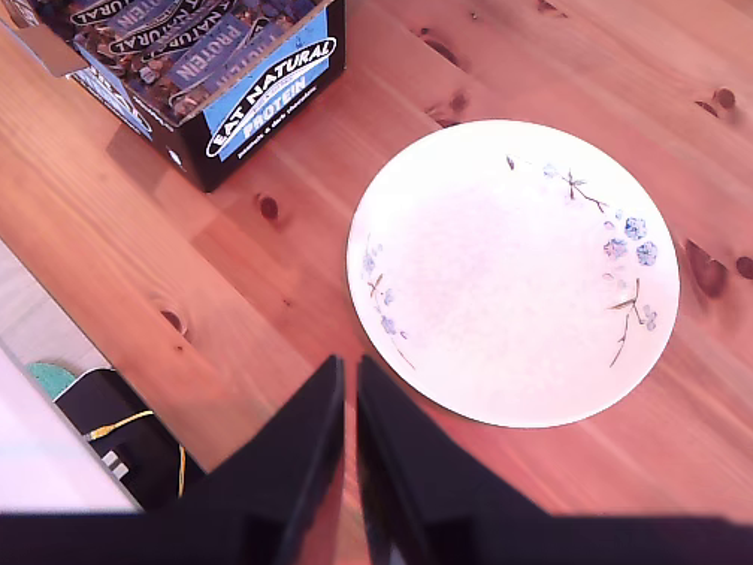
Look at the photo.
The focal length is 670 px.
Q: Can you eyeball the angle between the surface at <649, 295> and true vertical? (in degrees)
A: 42
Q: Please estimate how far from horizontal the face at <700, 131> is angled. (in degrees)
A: 0
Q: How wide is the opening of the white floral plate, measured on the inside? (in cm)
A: 18
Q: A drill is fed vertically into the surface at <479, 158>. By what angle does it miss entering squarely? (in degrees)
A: 31
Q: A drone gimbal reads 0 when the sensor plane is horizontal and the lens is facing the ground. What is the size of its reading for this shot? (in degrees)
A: 20
